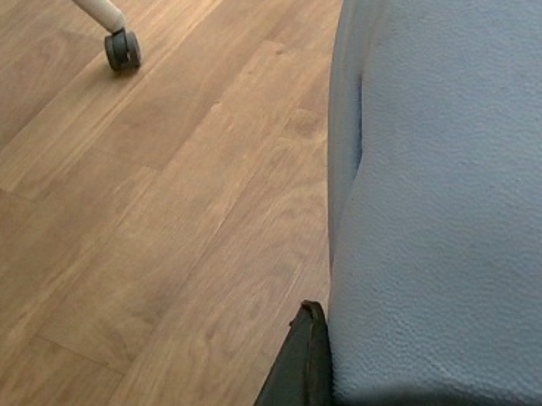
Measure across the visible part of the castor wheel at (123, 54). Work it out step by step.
Actual span ≈ 5.3 cm
Edges: (119, 32), (126, 69)
Span in pixels = √((126 − 119)² + (69 − 32)²) = 38 px
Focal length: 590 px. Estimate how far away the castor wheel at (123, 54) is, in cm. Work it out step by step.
Depth = focal length × actual span ÷ span in pixels = 590 × 5.3 ÷ 38 = 82.3 cm
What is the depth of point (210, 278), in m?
0.620
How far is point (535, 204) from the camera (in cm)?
7.0
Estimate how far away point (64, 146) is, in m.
0.763
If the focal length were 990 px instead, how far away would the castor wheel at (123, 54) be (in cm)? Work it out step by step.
Depth = focal length × actual span ÷ span in pixels = 990 × 5.3 ÷ 38 = 138.1 cm
